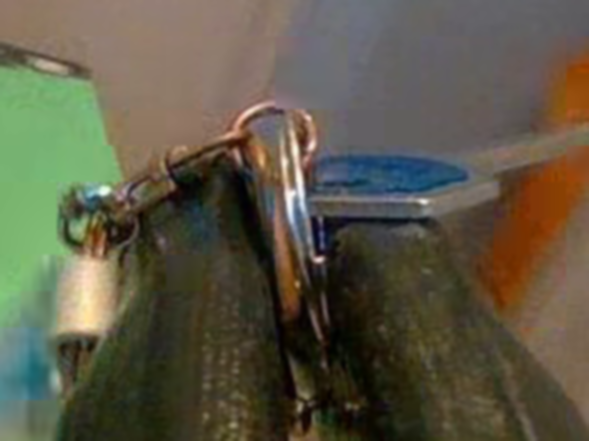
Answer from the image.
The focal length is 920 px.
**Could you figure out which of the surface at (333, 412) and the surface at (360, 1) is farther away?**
the surface at (360, 1)

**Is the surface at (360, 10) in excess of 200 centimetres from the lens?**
nope

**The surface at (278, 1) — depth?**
100.6 centimetres

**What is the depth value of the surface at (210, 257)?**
7.7 centimetres

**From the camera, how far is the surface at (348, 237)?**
8.4 centimetres

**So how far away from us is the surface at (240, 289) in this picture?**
7.4 centimetres

